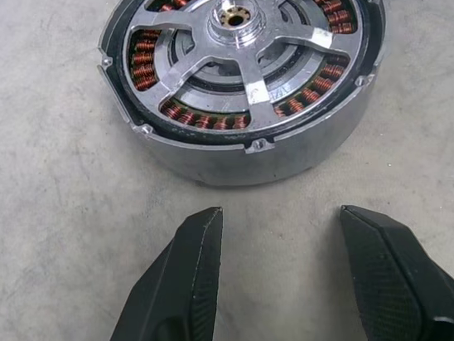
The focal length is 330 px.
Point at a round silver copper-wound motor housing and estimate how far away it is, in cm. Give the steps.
Position in the image: (242, 83)
Opposite edges: (110, 86), (372, 86)
Size in the image = 372 - 110 = 262 px
Physical size ≈ 8.1 cm
Distance from the camera = focal length * physical size / size in the image = 330 * 8.1 / 262 = 10.2 cm
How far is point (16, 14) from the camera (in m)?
0.18
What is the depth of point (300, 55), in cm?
10.0
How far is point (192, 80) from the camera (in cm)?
10.4
